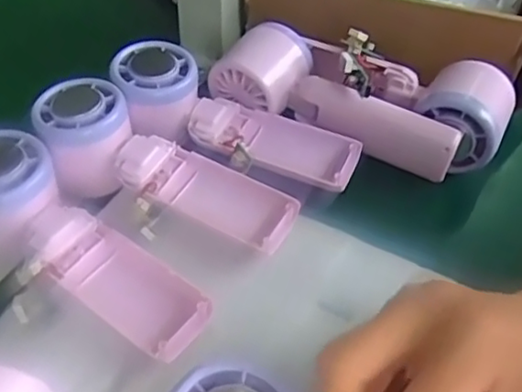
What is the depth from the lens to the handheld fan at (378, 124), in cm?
42.0
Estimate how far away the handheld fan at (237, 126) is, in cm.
40.9
